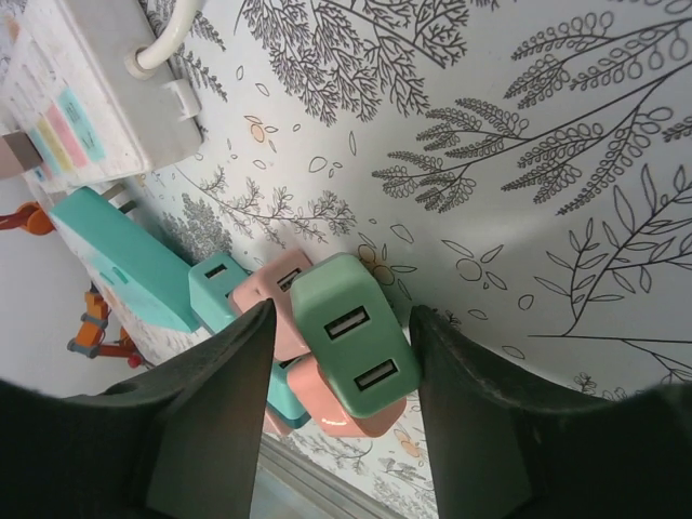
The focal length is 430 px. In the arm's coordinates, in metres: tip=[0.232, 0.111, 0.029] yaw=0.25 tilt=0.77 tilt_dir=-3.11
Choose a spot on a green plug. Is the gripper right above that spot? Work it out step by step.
Green plug: at (353, 345)
Where the gripper would land: (377, 286)
Offset right in the picture: about 0.015 m (measured parallel to the ground, though from here the point appears left of the landing spot)
Offset up in the picture: about 0.005 m (measured parallel to the ground, though from here the point appears below the landing spot)
Picture right, in the arm's axes = (cos(yaw), sin(yaw)) = (cos(0.25), sin(0.25)) = (0.969, 0.247)
Picture up, in the arm's axes = (-sin(yaw), cos(yaw)) = (-0.247, 0.969)
Move = offset right * picture right + offset up * picture up = 0.015 * (0.969, 0.247) + 0.005 * (-0.247, 0.969) = (0.013, 0.009) m
New position = tip + move = (0.232, 0.111) + (0.013, 0.009) = (0.245, 0.120) m
Length of the move = sqrt(0.013^2 + 0.009^2) = 0.016 m
Lined up (within 0.02 m)? 0.016 < 0.02, so yes
